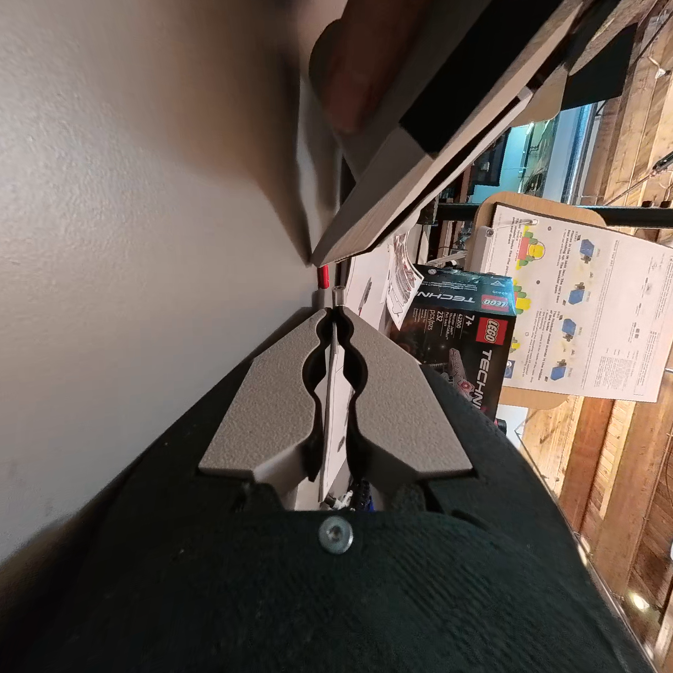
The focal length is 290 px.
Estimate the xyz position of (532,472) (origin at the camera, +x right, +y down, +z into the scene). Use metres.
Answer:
(0.043, 0.030, 0.064)

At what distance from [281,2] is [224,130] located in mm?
51

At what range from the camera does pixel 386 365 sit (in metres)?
0.09

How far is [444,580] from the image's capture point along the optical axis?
0.147ft

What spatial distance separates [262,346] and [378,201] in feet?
0.22

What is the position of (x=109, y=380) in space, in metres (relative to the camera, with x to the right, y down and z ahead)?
(-0.047, 0.009, 0.059)

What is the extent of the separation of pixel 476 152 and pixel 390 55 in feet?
0.20

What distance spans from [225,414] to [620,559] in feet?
18.94

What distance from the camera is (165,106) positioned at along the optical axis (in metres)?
0.06

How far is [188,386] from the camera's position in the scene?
78 millimetres

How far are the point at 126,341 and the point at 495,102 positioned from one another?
11.2 centimetres

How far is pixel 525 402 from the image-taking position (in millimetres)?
498

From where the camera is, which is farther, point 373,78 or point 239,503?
point 373,78

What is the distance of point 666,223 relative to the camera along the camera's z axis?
0.70 meters

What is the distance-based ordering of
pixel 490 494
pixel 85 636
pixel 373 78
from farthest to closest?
pixel 373 78
pixel 490 494
pixel 85 636

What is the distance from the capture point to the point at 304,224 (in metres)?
0.12

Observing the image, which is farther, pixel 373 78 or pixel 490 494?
pixel 373 78

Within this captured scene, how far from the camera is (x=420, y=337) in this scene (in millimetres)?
370

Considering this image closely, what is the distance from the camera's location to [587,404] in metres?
4.65

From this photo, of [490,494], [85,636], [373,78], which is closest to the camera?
[85,636]

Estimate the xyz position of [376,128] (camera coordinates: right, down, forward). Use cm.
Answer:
(1.3, -6.8, 9.4)

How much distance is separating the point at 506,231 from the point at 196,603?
543mm

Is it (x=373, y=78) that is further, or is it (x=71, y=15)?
(x=373, y=78)
